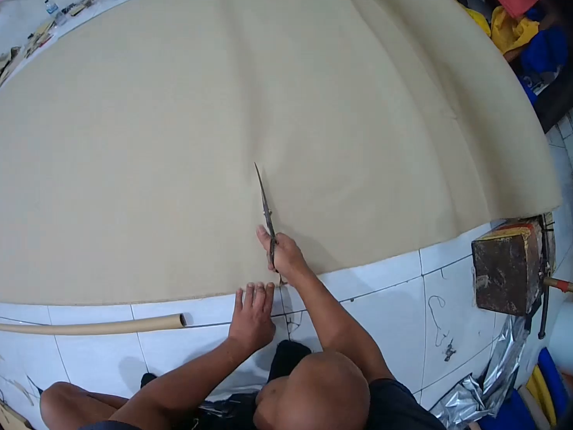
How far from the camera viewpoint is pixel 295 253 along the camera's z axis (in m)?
0.45

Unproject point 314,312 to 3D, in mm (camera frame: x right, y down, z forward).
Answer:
(54, 174, 404)

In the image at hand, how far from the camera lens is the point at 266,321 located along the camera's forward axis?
458mm

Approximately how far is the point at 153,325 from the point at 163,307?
59 millimetres

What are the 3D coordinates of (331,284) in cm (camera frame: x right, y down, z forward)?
(11.2, 16.5, 55.4)

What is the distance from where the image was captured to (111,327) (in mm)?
482

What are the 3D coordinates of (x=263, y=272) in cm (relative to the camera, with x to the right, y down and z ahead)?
(-5.1, 12.9, 52.5)

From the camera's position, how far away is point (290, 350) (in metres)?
0.52

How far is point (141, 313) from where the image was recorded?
0.50 m

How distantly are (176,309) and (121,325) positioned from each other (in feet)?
0.62

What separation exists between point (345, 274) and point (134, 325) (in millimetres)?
563

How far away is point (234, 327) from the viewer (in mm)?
430

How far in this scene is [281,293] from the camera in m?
0.54

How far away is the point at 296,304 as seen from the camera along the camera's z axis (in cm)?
53.9

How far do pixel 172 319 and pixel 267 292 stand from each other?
0.792 feet

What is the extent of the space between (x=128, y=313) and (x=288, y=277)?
446 mm

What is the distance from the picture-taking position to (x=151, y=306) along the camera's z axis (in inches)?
20.17
